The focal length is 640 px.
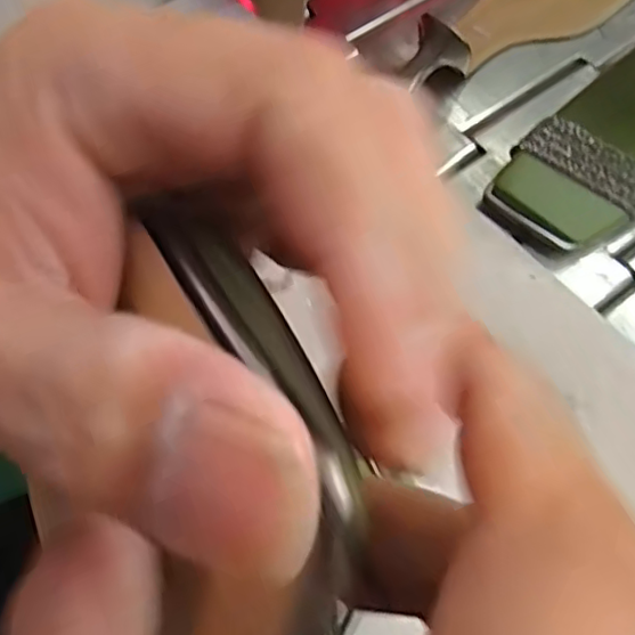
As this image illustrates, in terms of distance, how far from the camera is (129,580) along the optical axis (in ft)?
0.35

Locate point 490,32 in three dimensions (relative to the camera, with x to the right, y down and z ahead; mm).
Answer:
(136, -237, 516)

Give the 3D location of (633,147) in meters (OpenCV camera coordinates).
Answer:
(0.198, -0.118, 0.443)

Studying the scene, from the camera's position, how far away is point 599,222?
434 millimetres

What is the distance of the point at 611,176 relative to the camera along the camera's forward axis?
1.413 ft

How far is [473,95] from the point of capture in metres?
0.50

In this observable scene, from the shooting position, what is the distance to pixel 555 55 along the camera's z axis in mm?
521

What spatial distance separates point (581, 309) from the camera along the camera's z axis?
0.38 meters

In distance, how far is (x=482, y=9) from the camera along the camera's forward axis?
52.9 cm

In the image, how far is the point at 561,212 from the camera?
0.43m

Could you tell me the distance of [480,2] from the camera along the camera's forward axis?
535mm
